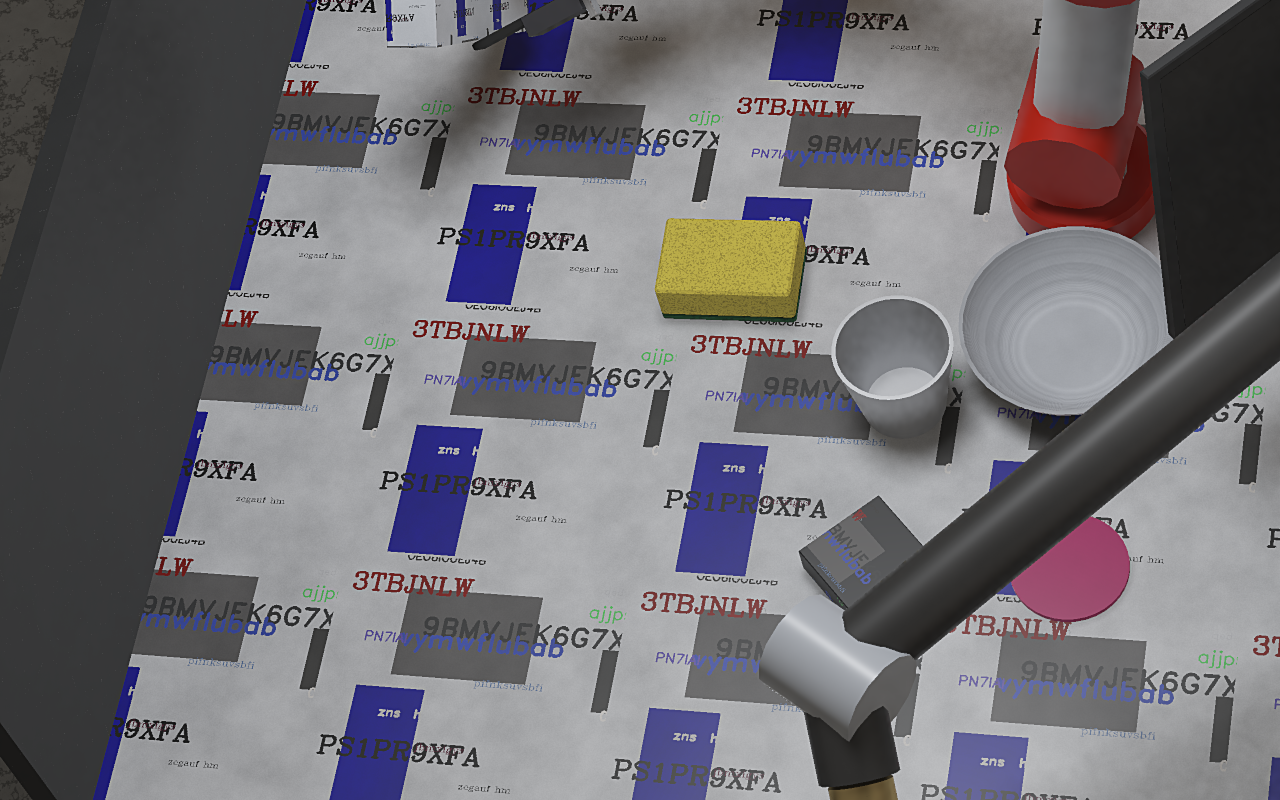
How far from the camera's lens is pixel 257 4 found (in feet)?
9.615

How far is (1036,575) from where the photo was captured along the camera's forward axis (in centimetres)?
264.2

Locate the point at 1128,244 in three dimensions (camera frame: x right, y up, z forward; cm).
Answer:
(36.0, 11.5, 272.9)

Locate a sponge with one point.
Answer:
[731, 270]

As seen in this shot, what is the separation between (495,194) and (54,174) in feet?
1.473

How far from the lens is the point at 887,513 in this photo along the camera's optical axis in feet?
8.742

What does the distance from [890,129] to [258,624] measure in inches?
24.46

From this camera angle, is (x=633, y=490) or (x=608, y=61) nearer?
(x=633, y=490)

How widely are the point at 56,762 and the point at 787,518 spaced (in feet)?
1.822

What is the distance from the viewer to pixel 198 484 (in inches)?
110.86

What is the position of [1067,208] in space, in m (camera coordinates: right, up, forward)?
(0.319, 0.143, 2.762)

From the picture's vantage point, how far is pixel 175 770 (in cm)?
269.1

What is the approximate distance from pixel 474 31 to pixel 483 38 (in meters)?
0.013

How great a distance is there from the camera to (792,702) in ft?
7.731

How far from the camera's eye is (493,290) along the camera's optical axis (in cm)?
286.0

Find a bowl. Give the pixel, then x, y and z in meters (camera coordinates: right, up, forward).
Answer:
(1063, 318), at (0.315, 0.061, 2.749)

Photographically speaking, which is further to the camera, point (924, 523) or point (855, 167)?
point (855, 167)

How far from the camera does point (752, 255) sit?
278.6 centimetres

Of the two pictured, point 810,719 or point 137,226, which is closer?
point 810,719
